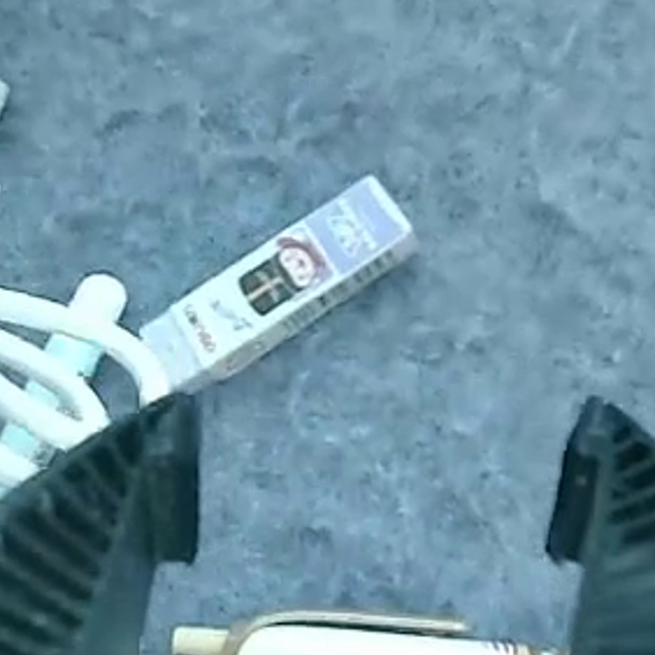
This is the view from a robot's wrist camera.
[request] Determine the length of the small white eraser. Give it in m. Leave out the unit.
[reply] 0.059
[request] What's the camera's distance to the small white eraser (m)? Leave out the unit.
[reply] 0.219
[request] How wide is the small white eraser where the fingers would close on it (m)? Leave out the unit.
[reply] 0.020
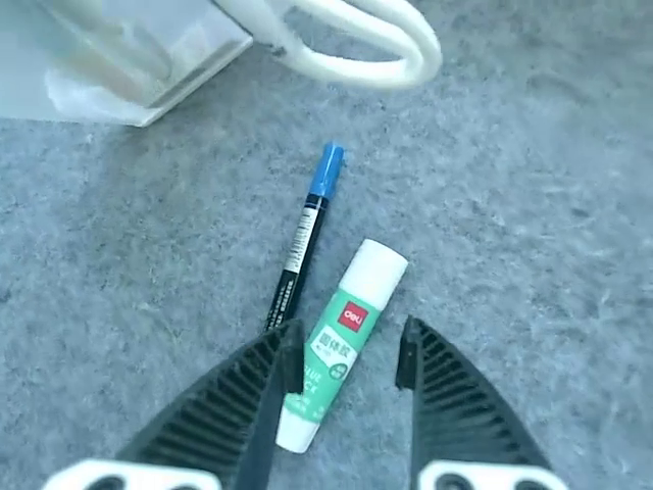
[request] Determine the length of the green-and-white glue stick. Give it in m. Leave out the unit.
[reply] 0.084
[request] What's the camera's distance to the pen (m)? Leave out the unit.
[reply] 0.205
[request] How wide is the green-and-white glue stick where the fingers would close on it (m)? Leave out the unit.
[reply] 0.019
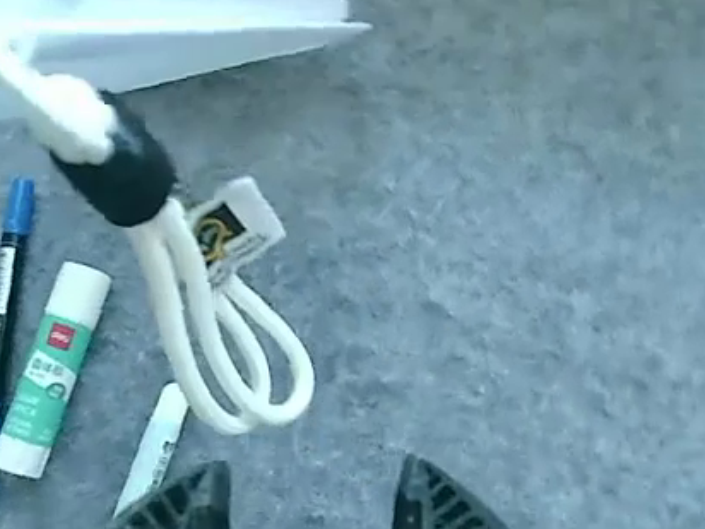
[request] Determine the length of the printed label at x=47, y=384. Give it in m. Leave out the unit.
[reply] 0.048
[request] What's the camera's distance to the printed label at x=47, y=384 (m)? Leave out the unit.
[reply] 0.293
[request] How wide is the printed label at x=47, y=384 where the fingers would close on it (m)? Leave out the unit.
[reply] 0.019
